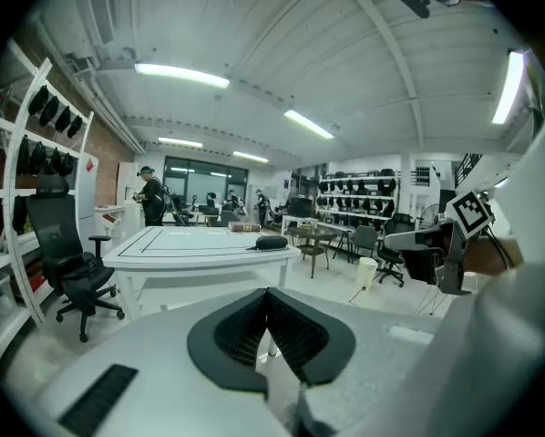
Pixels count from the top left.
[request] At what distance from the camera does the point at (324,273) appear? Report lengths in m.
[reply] 2.14
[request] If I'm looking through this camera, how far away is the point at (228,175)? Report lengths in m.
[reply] 4.47
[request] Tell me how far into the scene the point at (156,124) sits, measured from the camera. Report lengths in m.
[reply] 2.40
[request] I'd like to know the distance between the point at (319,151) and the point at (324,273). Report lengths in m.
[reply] 3.78
